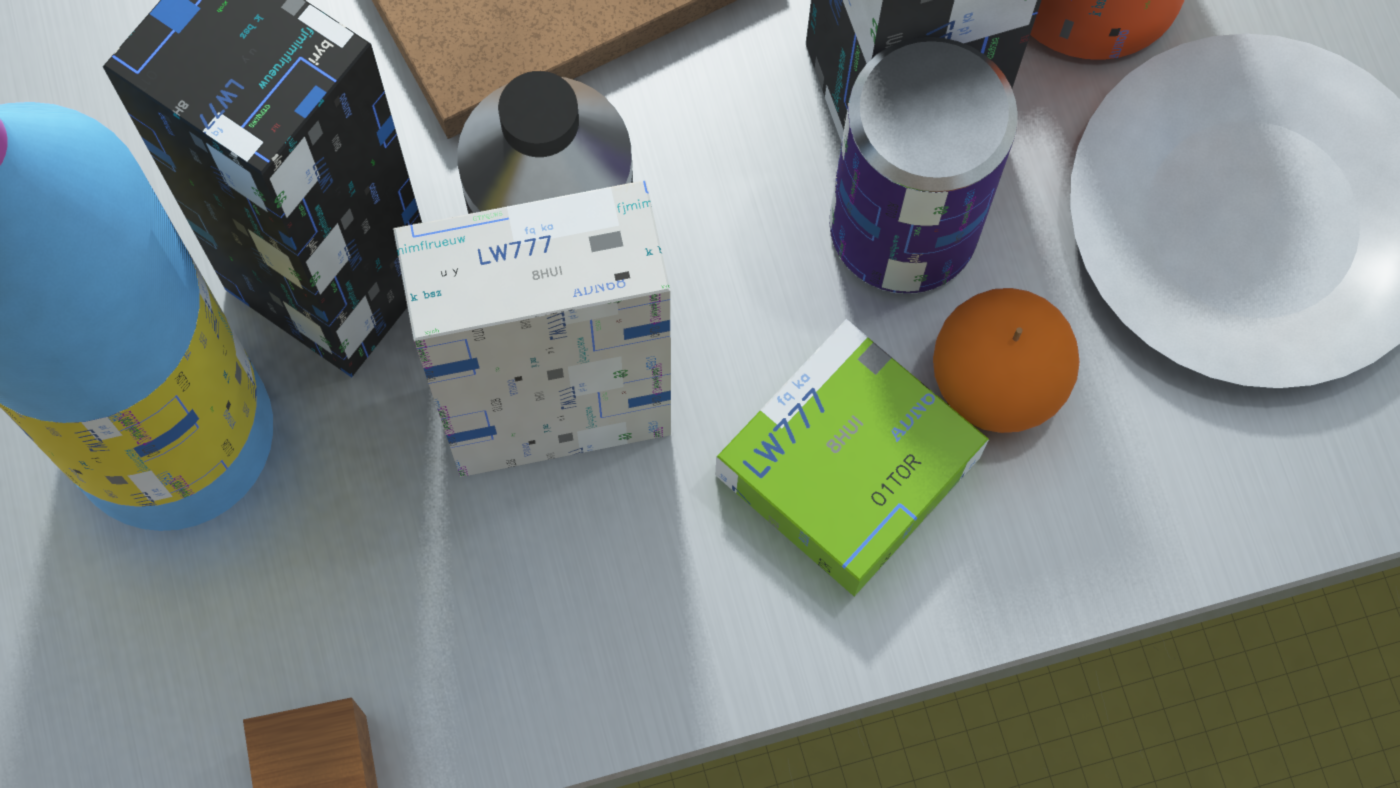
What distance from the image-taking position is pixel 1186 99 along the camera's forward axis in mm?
989

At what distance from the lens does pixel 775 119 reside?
39.17 inches

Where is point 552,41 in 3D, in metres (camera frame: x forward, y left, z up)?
(0.983, 0.065, 0.156)

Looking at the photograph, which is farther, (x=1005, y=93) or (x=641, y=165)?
(x=641, y=165)

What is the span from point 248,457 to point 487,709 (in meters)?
0.143

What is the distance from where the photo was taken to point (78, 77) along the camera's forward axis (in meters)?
0.998

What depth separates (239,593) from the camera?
3.039ft

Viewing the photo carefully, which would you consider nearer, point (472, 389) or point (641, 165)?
point (472, 389)

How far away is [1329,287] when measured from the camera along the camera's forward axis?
0.969 m

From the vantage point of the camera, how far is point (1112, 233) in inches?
38.06

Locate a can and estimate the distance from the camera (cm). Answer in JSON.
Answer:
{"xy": [920, 163], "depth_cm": 85.7}

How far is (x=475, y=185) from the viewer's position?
86.9 cm

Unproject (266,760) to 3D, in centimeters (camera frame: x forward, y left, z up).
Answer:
(86.3, 16.8, -14.2)

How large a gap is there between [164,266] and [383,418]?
214 millimetres

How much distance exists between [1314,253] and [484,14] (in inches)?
14.98

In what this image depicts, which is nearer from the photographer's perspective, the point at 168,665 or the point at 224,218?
the point at 224,218

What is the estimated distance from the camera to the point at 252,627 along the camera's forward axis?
0.922m

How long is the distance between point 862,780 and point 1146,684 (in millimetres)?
243
